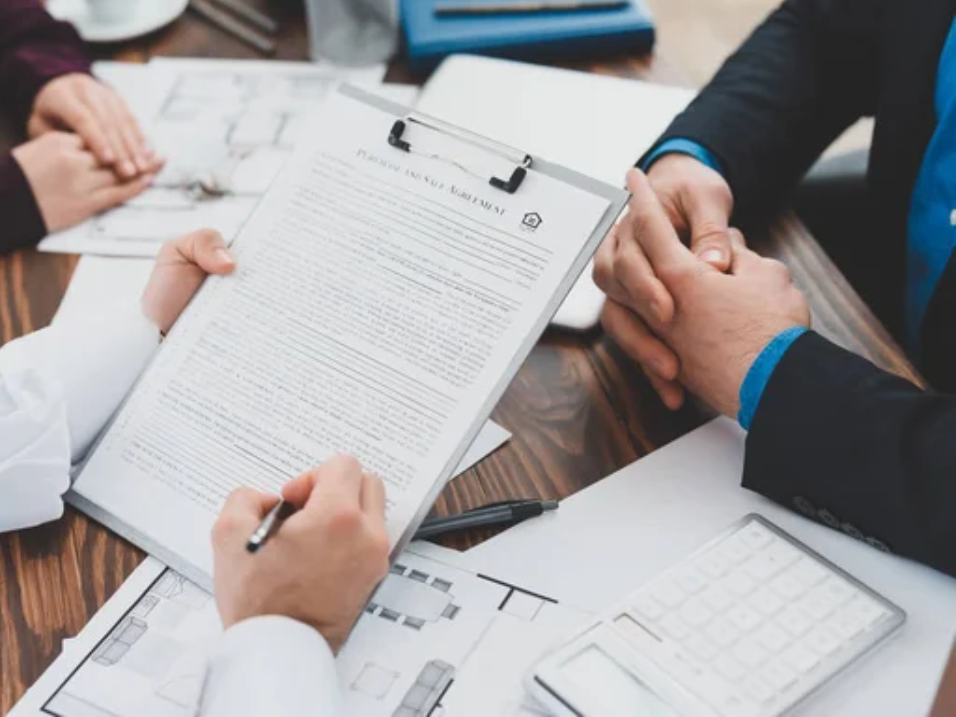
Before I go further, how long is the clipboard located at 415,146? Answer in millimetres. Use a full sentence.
The maximum extent of the clipboard located at 415,146 is roughly 310 millimetres.
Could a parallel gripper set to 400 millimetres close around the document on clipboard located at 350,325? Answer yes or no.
yes
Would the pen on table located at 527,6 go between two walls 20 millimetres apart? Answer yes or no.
yes
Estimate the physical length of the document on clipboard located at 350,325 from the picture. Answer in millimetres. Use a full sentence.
The true length of the document on clipboard located at 350,325, not its pixel size, is 309 millimetres.
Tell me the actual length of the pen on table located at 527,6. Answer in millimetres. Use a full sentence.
The estimated length of the pen on table located at 527,6 is 154 millimetres.
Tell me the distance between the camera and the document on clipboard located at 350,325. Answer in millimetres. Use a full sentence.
The picture puts the document on clipboard located at 350,325 at a depth of 825 millimetres.
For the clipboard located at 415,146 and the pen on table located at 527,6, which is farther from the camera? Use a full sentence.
Seen from the camera, of the clipboard located at 415,146 and the pen on table located at 527,6 the further one is the pen on table.
